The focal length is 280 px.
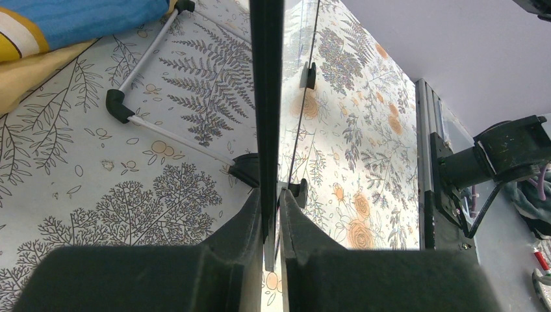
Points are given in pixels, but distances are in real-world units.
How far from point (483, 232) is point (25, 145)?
26.19 inches

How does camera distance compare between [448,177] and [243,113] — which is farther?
[448,177]

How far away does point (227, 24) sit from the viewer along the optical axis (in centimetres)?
31.5

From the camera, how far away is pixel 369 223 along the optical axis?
0.320m

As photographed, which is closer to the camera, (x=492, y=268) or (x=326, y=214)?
(x=326, y=214)

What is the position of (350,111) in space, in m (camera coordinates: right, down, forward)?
(0.107, -0.069, 0.405)

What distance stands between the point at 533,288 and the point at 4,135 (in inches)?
32.26

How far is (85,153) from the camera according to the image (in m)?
0.173

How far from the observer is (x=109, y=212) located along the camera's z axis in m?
0.167

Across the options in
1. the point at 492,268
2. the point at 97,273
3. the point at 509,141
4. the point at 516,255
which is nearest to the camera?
the point at 97,273

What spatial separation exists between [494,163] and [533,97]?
40.2cm

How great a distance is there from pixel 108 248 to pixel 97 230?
0.503ft

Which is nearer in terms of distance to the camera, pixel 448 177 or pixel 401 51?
pixel 448 177

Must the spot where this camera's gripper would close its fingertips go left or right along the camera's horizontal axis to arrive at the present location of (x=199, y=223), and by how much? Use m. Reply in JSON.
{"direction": "left", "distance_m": 0.053}

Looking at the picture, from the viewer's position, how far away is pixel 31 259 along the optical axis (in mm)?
138

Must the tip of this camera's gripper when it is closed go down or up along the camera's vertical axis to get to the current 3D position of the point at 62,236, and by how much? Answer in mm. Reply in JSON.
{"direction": "down", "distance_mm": 23}

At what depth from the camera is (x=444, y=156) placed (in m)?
0.526

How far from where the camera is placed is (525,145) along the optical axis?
39.6cm

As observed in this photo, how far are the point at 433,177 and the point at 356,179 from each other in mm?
221

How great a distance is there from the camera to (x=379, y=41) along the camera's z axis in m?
0.675

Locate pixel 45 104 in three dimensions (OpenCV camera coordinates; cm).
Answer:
(-14.3, -3.4, 17.1)

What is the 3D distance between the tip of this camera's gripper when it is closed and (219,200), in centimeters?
8.0

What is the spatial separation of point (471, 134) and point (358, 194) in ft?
2.080

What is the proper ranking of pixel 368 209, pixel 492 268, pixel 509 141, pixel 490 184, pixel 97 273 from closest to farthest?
1. pixel 97 273
2. pixel 368 209
3. pixel 509 141
4. pixel 492 268
5. pixel 490 184

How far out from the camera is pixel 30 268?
0.448 ft

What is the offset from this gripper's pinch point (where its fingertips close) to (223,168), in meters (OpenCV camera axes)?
(-0.042, -0.011, 0.081)

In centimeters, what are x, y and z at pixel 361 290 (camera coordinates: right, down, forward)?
(1.0, 1.5, 3.1)
